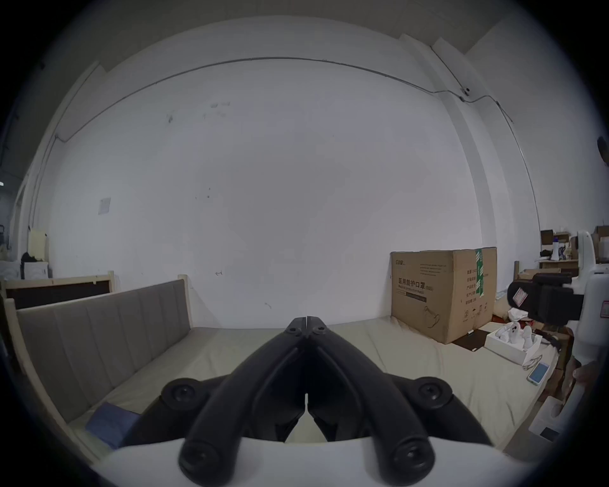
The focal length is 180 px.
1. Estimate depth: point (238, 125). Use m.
Around 1.217 m.
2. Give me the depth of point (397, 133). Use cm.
It's about 136.4 cm away.
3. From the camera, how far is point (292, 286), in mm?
Somewhere near 1188 mm.
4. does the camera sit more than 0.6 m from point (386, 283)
Yes.
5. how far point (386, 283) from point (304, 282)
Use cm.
roughly 62.7 cm
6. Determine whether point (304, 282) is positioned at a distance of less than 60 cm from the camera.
No.
